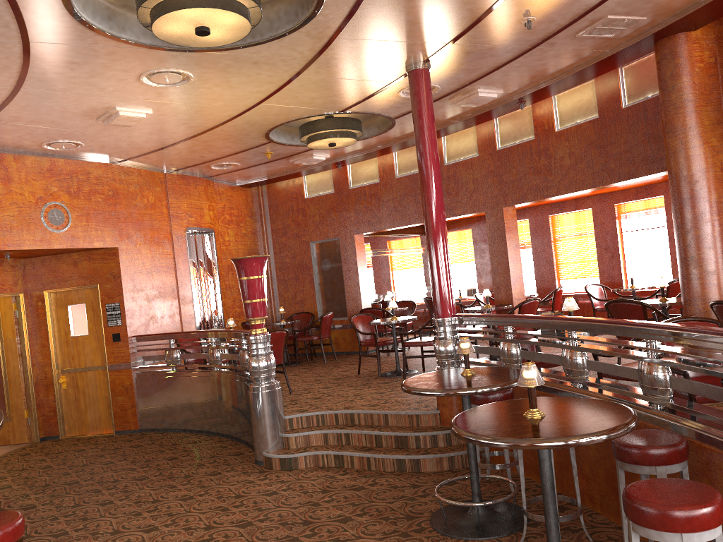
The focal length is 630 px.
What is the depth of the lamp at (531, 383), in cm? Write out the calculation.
Edge pixels: (531, 361), (530, 420)
True span: about 27.8 cm
Span in the image = sqrt((531 - 530)^2 + (420 - 361)^2) = 59 px
Distance = focal length * true span / span in the image = 630 * 27.8 / 59 = 296.8 cm
